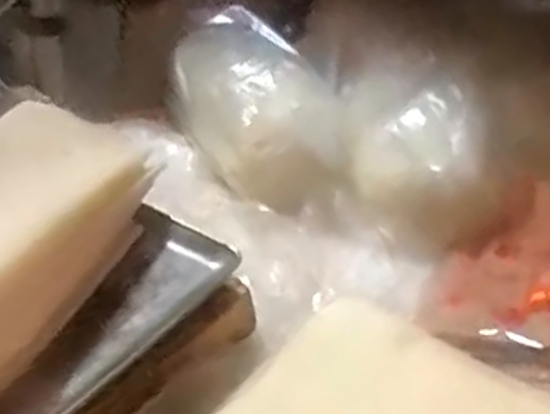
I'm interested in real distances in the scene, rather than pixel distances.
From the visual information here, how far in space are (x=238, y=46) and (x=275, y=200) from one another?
227 millimetres

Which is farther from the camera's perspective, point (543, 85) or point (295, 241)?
point (543, 85)

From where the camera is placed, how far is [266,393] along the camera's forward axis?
0.596m

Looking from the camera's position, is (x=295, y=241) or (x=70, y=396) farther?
(x=295, y=241)

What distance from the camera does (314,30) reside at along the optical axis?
45.19 inches

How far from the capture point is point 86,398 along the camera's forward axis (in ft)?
1.772

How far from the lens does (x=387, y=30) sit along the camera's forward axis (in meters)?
1.115

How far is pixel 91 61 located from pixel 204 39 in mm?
219

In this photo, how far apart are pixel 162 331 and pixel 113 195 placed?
0.105m

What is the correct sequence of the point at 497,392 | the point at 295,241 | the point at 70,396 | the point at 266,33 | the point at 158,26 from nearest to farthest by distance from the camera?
1. the point at 70,396
2. the point at 497,392
3. the point at 295,241
4. the point at 266,33
5. the point at 158,26

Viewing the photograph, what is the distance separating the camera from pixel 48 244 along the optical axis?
552mm

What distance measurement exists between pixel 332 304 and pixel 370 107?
406mm

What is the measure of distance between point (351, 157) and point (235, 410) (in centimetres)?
33.7

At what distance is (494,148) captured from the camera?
997 millimetres

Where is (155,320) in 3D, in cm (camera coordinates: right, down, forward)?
(-8.5, 8.1, 60.2)

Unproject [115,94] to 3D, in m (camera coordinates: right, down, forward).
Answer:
(-0.229, -0.161, 1.198)

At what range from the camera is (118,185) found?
24.75 inches

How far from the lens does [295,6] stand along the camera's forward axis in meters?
1.151

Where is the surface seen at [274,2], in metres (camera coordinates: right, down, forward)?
(-0.001, -0.282, 1.149)

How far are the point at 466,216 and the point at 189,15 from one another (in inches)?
19.97

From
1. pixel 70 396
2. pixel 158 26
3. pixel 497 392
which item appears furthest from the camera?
pixel 158 26

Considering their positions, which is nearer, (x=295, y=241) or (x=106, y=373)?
(x=106, y=373)

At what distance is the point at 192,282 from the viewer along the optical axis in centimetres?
64.4
